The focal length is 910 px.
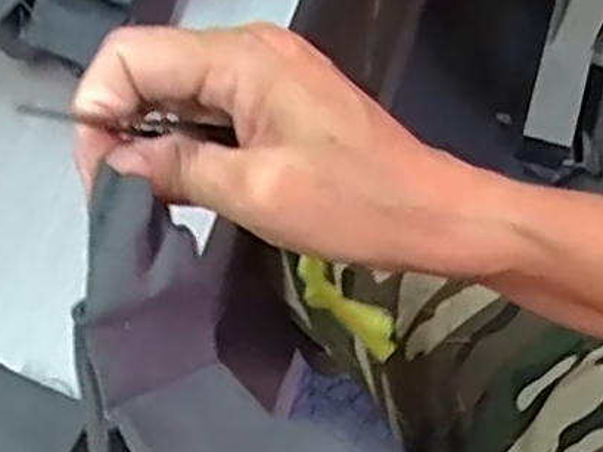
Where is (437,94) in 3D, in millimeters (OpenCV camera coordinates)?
(188, -182, 1275)

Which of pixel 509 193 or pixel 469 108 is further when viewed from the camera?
pixel 469 108

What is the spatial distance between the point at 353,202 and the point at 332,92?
33 mm

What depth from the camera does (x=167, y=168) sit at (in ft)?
0.90

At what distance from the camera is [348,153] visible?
0.845 ft

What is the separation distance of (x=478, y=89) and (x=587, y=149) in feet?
0.56

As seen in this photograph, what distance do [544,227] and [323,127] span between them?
0.251ft

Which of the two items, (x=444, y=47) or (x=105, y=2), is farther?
(x=444, y=47)

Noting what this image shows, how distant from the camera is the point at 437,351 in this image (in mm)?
481

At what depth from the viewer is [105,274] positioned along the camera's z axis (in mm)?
248

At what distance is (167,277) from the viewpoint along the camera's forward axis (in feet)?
0.85

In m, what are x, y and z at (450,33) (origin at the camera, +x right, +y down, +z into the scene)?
(0.200, -0.259, 1.237)

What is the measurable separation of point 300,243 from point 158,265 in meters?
0.04

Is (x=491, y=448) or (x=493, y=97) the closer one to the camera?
(x=491, y=448)

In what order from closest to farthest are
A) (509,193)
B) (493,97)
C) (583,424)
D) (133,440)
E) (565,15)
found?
(133,440) < (509,193) < (583,424) < (565,15) < (493,97)

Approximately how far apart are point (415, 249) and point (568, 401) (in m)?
0.22

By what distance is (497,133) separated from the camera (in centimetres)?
125.9

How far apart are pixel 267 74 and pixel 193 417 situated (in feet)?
0.33

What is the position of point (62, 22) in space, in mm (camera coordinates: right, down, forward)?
(-119, -101, 456)

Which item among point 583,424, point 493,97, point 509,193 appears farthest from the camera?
point 493,97

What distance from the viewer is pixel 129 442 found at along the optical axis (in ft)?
0.80

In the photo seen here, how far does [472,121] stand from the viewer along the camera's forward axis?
1.27m

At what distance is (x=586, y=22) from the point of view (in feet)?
3.72
